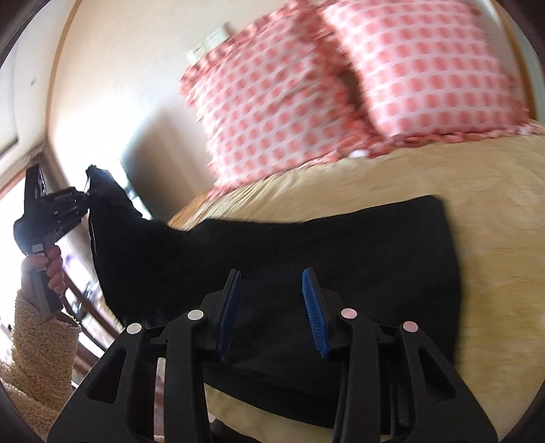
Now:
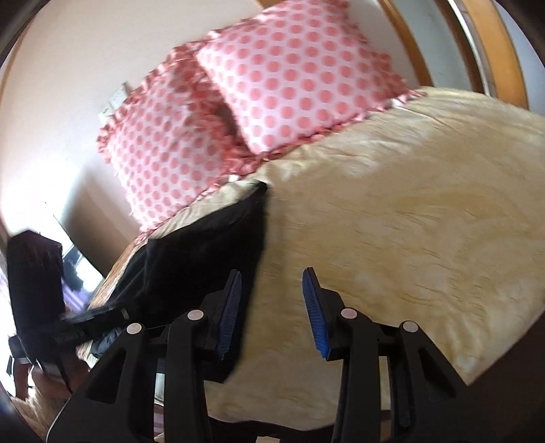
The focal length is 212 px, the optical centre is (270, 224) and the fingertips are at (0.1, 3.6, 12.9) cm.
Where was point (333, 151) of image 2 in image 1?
[483, 162]
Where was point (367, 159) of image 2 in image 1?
[526, 188]
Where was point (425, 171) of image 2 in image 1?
out of view
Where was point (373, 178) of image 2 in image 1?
[535, 209]
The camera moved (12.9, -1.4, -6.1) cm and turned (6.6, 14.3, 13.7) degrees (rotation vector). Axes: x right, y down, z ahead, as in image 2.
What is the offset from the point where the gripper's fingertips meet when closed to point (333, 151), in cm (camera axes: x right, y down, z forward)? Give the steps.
Match in image 1: (483, 162)
Lens distortion: too large to triangulate
Depth by eye ≈ 31.5 cm
Right of the camera ≈ 10.1 cm
Down from the camera ≈ -11.7 cm
Offset = (right, down, depth) - fingertips = (10.1, -11.7, 31.5) - (0.1, 3.6, 12.9) = (10.0, -15.3, 18.6) cm
Between the fingers? no
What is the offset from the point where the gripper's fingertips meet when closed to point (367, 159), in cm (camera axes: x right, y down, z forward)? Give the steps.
Match in image 1: (526, 188)
Lens distortion: too large to triangulate
Depth by eye ≈ 24.0 cm
Right of the camera ≈ 12.4 cm
Down from the camera ≈ -8.2 cm
Offset = (right, down, depth) - fingertips = (12.4, -8.2, 24.0) - (0.1, 3.6, 12.9) = (12.3, -11.8, 11.1) cm
Between the fingers? no
